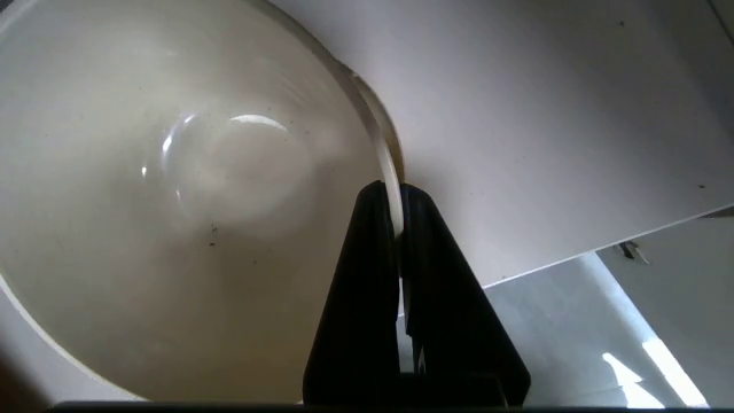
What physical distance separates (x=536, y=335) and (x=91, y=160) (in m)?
0.559

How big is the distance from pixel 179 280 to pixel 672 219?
0.214m

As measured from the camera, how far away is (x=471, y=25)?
16.9 cm

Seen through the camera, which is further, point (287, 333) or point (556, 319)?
point (556, 319)

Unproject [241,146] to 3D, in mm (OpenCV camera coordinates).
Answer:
(-58, -28, 177)

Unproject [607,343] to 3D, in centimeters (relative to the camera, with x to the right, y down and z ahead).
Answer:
(32.8, 18.9, 50.9)

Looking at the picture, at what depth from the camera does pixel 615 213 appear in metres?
0.158

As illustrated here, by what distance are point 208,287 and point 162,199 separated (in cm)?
4.7

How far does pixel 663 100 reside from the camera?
0.155 m

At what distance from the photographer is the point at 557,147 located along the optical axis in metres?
0.166

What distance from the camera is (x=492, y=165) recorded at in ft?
0.563

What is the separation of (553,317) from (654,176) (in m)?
0.437

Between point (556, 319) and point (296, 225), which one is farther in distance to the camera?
point (556, 319)

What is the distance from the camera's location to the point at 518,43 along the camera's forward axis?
168mm

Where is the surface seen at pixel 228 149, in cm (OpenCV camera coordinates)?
(-6.5, -2.6, 17.8)

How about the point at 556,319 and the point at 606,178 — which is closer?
the point at 606,178

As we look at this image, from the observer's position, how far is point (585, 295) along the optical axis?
1.700ft

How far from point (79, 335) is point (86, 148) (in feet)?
0.250

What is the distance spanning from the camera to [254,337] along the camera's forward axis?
0.531 feet

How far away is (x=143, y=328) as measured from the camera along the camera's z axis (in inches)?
6.20
